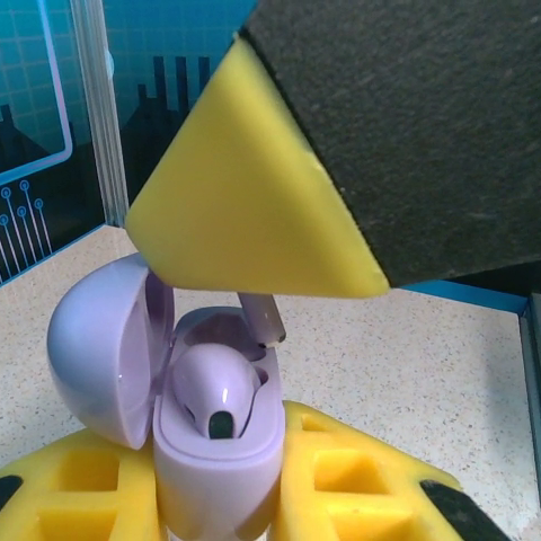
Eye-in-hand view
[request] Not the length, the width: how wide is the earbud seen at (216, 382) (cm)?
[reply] ~1.3 centimetres.
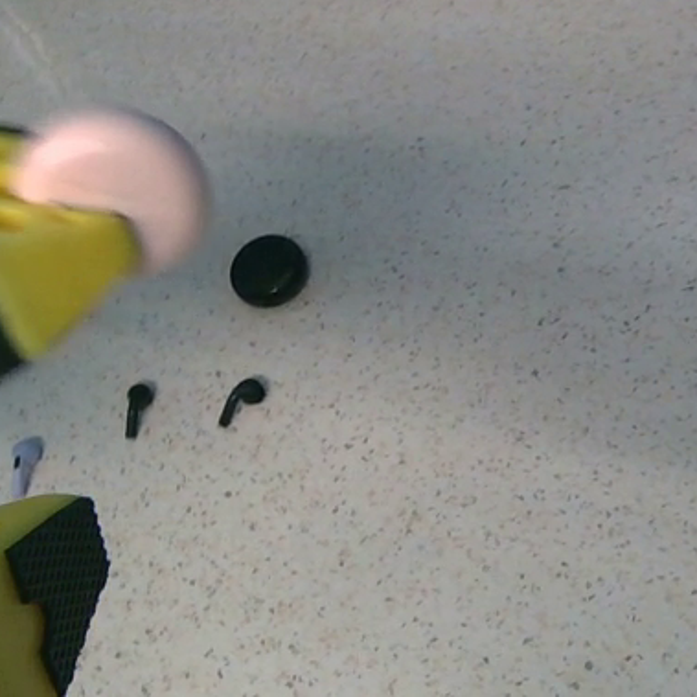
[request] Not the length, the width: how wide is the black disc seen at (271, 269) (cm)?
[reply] ~4.9 centimetres.
